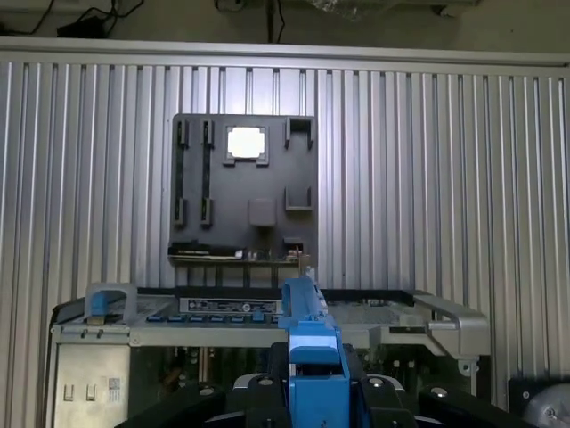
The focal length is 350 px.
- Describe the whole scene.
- A dark tray with moulded holders and a bright square part sits on a ridged silver metal surface. In front of it is an open metal computer chassis with circuit boards inside. A blue and black gripper reaches in from the bottom of the view, and some dark cables lie at the top.
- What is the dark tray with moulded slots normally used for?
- Holding parts in place
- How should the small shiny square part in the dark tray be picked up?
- Gently, by its edges
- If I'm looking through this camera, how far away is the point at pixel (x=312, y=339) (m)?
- 0.114 m
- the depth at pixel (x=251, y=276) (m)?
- 0.492 m
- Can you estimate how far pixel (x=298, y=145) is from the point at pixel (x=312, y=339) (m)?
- 0.412 m
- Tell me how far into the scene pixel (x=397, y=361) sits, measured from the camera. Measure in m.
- 0.463 m
